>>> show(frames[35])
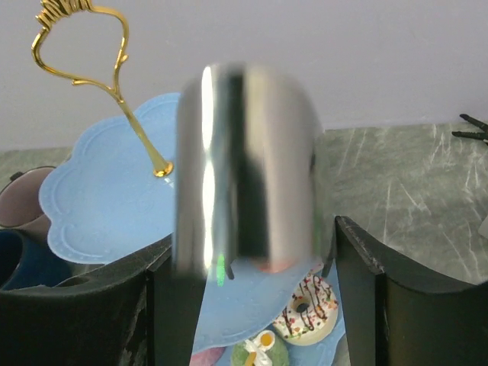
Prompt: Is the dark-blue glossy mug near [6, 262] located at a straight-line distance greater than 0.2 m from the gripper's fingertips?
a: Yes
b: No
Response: a

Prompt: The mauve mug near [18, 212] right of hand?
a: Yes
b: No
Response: b

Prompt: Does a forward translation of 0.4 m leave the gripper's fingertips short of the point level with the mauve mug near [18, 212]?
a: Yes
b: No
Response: b

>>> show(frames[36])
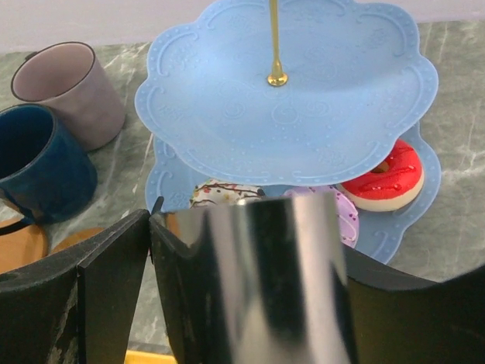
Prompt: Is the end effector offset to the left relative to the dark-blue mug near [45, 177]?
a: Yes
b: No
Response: b

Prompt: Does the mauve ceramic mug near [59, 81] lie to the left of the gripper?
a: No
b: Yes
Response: b

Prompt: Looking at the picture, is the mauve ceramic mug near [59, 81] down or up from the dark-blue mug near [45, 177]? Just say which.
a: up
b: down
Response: a

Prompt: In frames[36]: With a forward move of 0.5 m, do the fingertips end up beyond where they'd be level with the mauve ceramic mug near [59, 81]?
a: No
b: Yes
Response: b

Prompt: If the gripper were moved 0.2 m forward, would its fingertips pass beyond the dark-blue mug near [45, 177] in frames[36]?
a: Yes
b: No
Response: a

